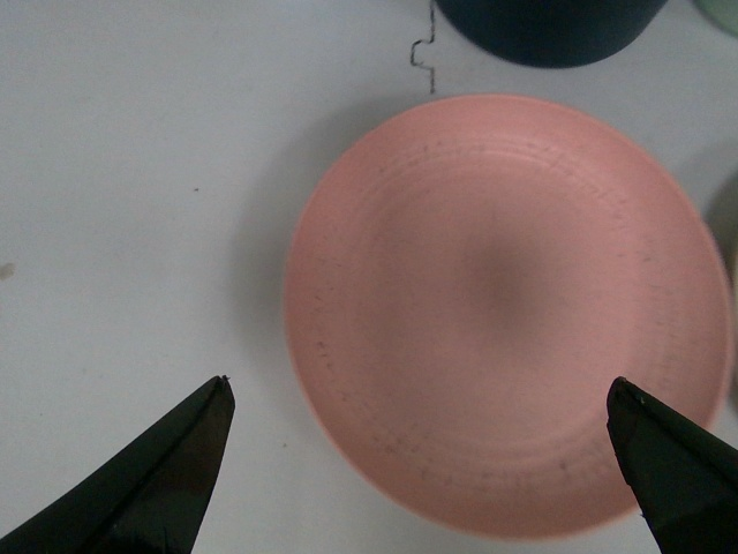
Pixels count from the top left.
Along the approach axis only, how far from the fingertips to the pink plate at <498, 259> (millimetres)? 159
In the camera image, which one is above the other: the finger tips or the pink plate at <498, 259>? The pink plate at <498, 259>.
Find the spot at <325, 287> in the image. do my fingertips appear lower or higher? Lower.
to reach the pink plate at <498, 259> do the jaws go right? Yes.
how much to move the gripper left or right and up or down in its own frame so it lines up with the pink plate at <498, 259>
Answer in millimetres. 66 right and 51 down
